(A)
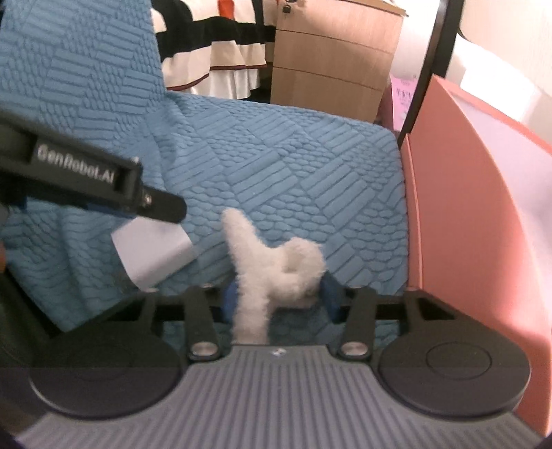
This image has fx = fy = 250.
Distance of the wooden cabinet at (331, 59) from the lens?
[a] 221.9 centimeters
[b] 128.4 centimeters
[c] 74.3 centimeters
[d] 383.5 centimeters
c

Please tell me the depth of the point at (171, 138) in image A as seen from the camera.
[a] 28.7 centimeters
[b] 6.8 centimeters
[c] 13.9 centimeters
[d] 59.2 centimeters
a

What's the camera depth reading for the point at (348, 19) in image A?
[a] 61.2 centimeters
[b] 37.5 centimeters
a

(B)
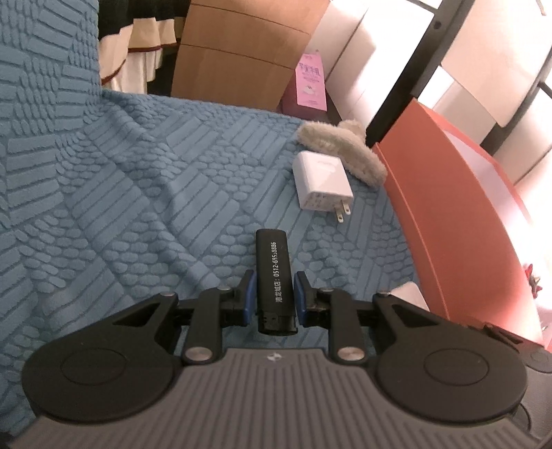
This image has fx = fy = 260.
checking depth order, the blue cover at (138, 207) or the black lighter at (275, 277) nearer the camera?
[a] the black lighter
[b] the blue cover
a

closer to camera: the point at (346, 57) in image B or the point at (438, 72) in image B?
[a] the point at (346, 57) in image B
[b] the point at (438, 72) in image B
b

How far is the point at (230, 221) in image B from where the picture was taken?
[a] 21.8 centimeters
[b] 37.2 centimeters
a

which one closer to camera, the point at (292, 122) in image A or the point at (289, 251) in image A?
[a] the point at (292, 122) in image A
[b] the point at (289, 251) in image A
b

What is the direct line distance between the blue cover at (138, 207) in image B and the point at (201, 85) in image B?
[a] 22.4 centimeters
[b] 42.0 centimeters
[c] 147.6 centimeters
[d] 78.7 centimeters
d

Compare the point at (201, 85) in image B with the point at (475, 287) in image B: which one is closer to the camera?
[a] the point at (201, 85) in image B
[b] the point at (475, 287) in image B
b

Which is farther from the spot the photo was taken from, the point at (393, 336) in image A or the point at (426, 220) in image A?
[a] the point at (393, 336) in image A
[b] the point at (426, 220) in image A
b

